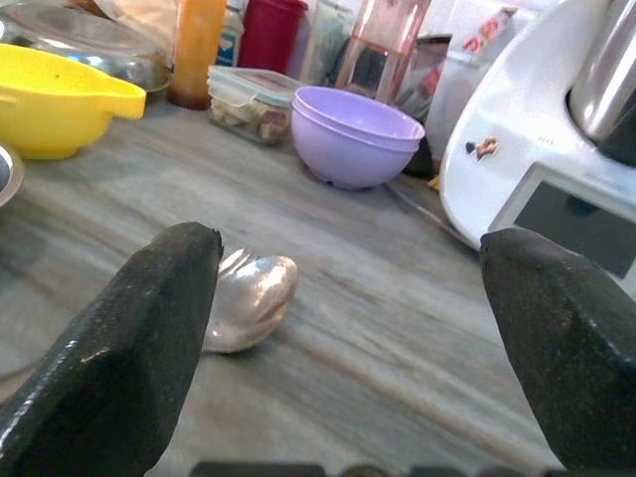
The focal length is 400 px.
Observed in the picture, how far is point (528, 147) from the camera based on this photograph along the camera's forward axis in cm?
37.7

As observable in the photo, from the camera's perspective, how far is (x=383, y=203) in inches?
16.47

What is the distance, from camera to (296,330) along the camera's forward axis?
0.211 m

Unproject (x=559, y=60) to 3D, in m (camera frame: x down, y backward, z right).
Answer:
(-0.173, -0.408, 0.240)

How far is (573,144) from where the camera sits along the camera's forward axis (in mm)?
371

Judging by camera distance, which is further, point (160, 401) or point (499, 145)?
point (499, 145)

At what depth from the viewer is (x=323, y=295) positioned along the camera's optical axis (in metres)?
0.245

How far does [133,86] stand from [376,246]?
226 mm

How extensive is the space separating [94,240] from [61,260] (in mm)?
23

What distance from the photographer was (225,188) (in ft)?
1.091

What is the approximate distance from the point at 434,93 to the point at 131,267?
21.76 inches

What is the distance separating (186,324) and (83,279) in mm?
145

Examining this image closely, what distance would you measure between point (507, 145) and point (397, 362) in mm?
262

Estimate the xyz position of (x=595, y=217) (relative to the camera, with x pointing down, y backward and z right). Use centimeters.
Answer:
(-1.2, -33.8, 23.0)

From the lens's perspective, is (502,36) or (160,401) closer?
(160,401)

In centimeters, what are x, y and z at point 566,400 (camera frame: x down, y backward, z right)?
(2.8, -6.6, 4.0)

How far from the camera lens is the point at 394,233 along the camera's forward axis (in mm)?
364

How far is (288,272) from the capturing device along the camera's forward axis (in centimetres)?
20.6

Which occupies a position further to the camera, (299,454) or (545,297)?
(299,454)

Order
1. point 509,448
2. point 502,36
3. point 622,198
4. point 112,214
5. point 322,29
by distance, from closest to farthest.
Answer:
point 509,448 < point 112,214 < point 622,198 < point 502,36 < point 322,29

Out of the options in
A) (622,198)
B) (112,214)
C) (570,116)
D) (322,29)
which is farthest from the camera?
(322,29)

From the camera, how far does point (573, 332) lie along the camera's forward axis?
0.064 m

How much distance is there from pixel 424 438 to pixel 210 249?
0.462ft
